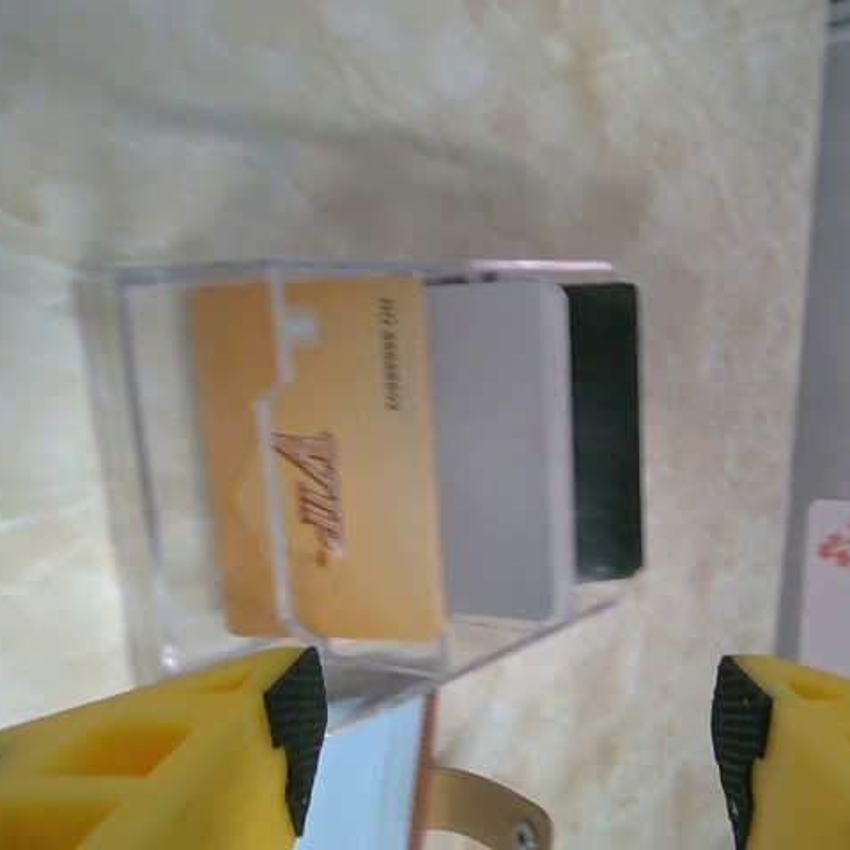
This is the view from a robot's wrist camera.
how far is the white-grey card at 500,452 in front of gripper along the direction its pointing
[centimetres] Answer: Approximately 8.2 cm.
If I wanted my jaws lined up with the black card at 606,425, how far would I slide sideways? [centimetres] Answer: Right: 2.4 cm.
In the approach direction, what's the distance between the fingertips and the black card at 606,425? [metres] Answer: Approximately 0.108 m.
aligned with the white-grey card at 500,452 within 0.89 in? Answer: Yep.
